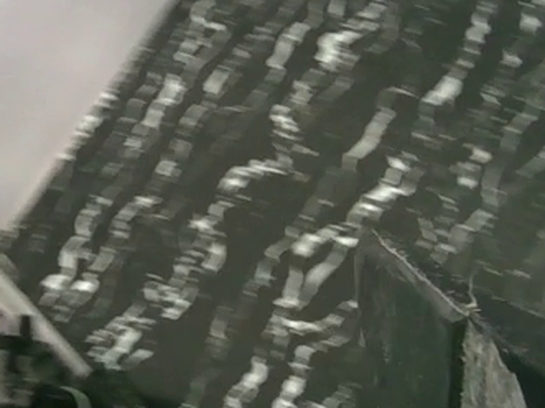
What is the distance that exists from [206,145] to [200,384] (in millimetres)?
229

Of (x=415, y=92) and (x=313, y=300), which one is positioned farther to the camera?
(x=415, y=92)

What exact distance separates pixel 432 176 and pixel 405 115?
0.063m

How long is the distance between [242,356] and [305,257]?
91mm

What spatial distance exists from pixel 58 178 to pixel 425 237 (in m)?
0.434

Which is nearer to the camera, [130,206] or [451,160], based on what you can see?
[451,160]

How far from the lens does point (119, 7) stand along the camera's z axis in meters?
0.834

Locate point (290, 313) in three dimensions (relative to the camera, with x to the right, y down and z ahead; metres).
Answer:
(0.012, 0.083, 0.556)

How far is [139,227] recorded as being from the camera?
2.235 feet

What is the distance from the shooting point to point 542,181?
502 millimetres

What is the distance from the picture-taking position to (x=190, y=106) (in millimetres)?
717

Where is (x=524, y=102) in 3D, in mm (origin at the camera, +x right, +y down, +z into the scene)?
(180, -74, 534)

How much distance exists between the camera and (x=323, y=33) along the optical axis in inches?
26.21

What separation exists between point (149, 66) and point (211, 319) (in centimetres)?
32.8

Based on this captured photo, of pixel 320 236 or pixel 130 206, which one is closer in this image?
pixel 320 236

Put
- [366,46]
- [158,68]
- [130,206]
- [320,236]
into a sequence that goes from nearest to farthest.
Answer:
[320,236] < [366,46] < [130,206] < [158,68]

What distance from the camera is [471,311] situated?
102 millimetres

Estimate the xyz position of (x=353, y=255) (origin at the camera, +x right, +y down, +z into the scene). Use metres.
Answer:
(0.059, 0.038, 0.552)

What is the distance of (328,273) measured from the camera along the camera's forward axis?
0.555m

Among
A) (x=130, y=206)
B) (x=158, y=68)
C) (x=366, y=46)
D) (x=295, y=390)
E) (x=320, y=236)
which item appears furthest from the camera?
(x=158, y=68)

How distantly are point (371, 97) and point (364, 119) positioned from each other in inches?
0.85

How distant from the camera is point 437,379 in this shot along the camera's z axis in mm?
107

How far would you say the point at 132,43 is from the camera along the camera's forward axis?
2.689 ft
